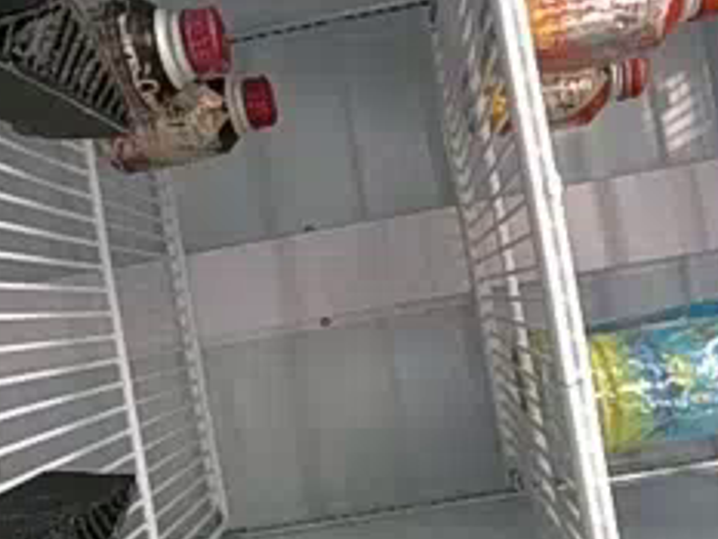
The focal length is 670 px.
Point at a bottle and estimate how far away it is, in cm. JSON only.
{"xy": [223, 109], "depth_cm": 48.7}
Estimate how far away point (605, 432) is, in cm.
35.2
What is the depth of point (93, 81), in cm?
16.4
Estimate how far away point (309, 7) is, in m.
0.593
